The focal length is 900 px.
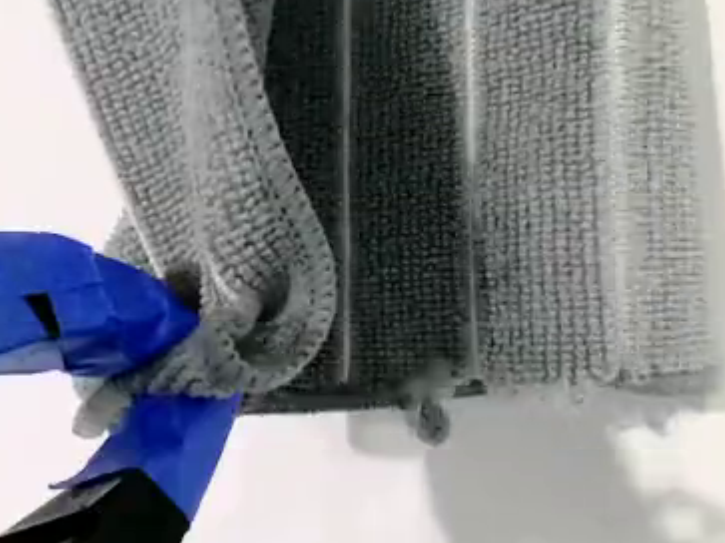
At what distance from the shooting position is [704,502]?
175 millimetres

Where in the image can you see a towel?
(496, 76)

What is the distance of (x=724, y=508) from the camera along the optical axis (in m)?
0.17

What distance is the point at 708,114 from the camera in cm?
16.3

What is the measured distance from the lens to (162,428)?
4.53 inches

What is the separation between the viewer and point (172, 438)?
0.372 feet

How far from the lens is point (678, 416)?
0.17 meters
